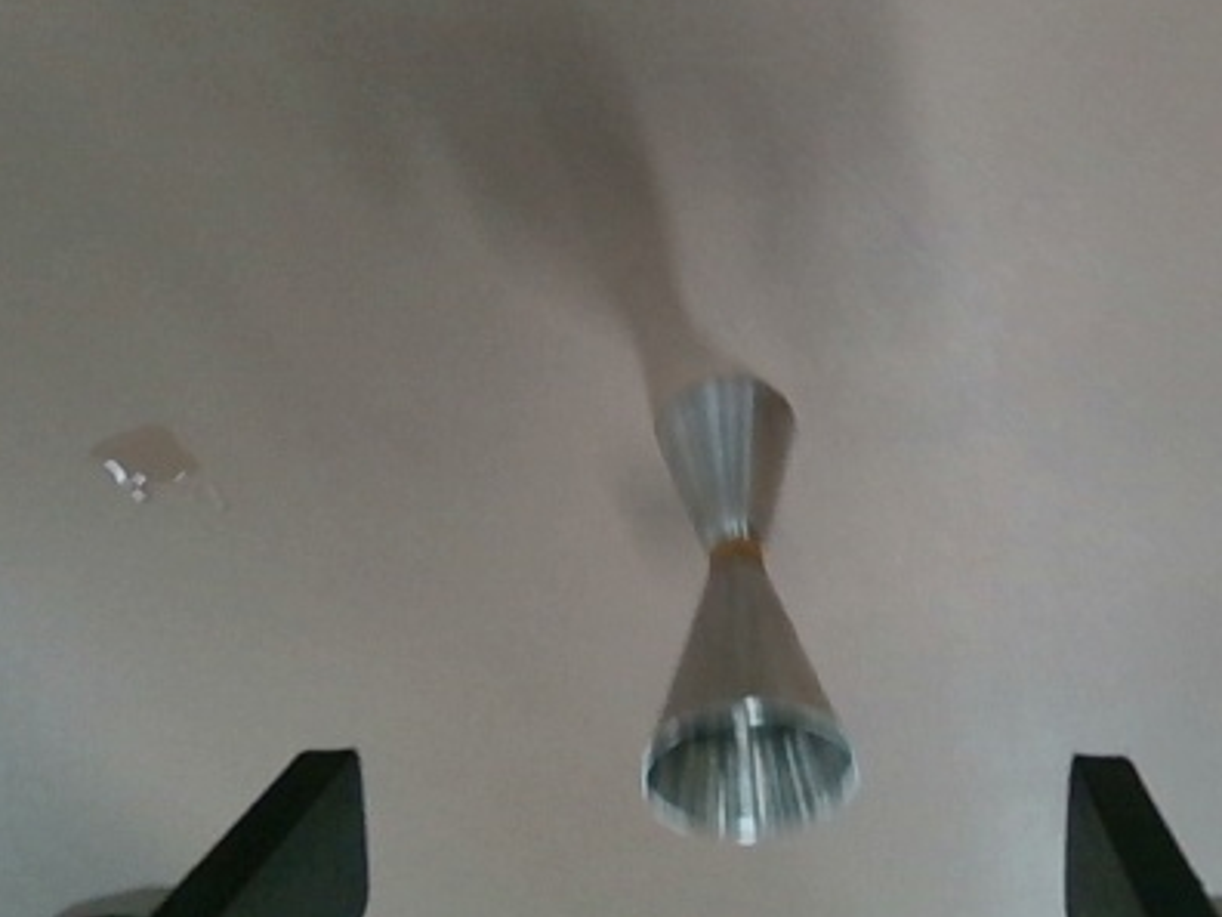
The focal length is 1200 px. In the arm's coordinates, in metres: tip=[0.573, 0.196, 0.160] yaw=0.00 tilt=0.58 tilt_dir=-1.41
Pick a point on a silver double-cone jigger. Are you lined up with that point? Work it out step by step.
Silver double-cone jigger: at (751, 757)
Spot straight below the gripper: (674, 205)
Gap right in the image ≈ 0.008 m
Gap up in the image ≈ -0.080 m
Image right, in the arm's axes = (cos(yaw), sin(yaw)) = (cos(0.00), sin(0.00)) = (1.000, 0.000)
Image up, in the arm's axes = (-sin(yaw), cos(yaw)) = (0.000, 1.000)
Move = gap right × image right + gap up × image up = 0.008 × (1.000, 0.000) + (-0.080) × (0.000, 1.000) = (0.008, -0.080) m
Target = tip + move = (0.573, 0.196) + (0.008, -0.080) = (0.581, 0.116) m
Distance to move = √(0.008² + (-0.080)²) = 0.080 m
Lined up (within 0.02 m)? 0.080 ≥ 0.02, so no
